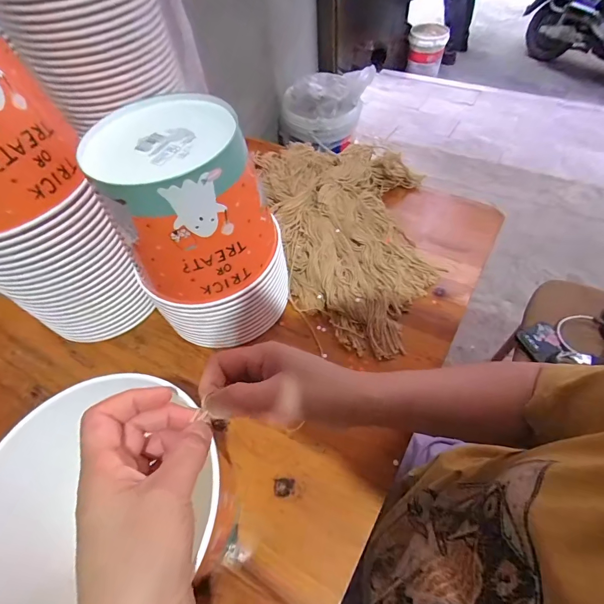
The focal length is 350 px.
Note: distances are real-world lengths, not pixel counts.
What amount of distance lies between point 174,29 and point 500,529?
1.985 feet

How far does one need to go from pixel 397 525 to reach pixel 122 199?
0.418 metres

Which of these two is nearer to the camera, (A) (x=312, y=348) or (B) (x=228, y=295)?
(B) (x=228, y=295)

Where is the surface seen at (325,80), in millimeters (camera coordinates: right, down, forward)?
(85, -806, 1274)

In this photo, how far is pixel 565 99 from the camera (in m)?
2.156

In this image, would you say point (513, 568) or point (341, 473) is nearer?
point (513, 568)

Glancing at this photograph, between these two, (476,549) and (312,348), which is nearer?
(476,549)

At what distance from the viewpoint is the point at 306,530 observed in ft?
1.046

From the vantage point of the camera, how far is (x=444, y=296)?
441 millimetres

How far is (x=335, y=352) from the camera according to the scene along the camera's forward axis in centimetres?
40.9

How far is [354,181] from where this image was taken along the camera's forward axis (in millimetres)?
512

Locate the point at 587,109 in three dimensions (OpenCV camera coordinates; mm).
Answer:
(1657, -1117, 2032)

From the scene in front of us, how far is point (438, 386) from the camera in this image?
0.964 ft

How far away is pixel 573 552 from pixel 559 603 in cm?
2.6

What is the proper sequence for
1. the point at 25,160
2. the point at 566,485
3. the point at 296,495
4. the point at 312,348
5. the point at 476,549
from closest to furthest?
1. the point at 566,485
2. the point at 476,549
3. the point at 25,160
4. the point at 296,495
5. the point at 312,348

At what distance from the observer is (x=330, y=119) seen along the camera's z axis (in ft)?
4.136

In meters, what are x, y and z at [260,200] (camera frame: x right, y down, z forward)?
(-0.039, -0.096, 0.334)

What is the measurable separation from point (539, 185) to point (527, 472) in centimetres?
152.4

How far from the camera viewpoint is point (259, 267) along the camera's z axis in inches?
14.02

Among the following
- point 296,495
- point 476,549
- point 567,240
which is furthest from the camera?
point 567,240

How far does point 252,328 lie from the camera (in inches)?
16.42

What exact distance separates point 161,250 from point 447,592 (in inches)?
13.26

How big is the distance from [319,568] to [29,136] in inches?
17.10
